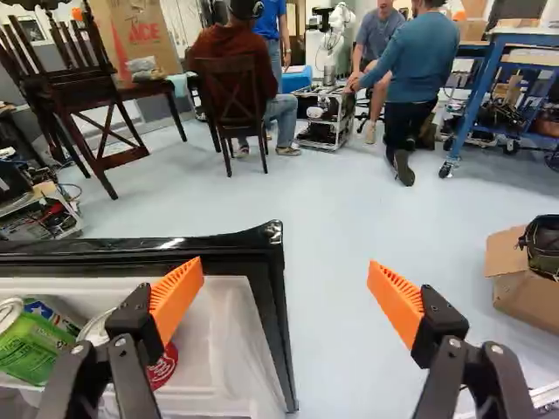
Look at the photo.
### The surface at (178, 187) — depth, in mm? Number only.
1861

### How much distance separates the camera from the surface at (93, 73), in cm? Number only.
135.3

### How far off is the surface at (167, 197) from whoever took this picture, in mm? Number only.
1732

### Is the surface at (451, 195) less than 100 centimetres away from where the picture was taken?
no

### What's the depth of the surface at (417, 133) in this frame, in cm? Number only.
203.3

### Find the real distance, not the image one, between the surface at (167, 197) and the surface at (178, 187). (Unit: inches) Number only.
6.7

